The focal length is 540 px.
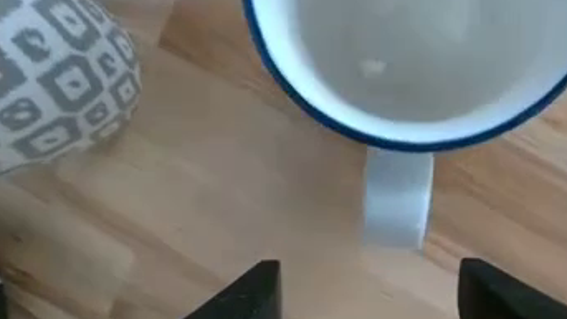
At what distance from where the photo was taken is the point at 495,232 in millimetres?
217

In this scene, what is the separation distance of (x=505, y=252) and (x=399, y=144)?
124mm

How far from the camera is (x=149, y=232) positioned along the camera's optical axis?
247 millimetres

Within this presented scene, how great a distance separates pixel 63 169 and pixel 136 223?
0.042 m

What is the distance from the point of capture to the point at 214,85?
0.238 meters

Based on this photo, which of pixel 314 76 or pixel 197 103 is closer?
pixel 314 76

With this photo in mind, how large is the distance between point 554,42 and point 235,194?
148 mm

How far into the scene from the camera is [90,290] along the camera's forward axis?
25.4cm

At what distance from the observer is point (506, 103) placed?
122 millimetres

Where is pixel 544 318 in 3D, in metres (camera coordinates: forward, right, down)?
(0.074, 0.038, 0.023)

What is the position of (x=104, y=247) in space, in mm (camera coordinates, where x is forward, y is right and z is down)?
(252, -82, 41)

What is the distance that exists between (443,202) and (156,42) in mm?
142

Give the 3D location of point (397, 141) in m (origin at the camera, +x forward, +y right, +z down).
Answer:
(0.121, 0.026, -0.004)

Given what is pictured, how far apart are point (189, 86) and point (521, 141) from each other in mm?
143

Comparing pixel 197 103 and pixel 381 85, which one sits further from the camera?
pixel 197 103

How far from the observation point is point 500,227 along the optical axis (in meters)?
0.217

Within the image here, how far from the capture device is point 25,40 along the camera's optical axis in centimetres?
15.2

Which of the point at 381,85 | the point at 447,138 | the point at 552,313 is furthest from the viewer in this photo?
the point at 381,85

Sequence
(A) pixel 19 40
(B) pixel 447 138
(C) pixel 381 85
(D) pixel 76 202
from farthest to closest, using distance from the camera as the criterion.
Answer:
(D) pixel 76 202 → (C) pixel 381 85 → (A) pixel 19 40 → (B) pixel 447 138

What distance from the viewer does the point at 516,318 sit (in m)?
0.075

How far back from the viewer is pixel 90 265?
0.254 metres

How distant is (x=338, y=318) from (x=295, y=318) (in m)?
0.019

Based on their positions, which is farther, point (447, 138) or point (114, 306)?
point (114, 306)
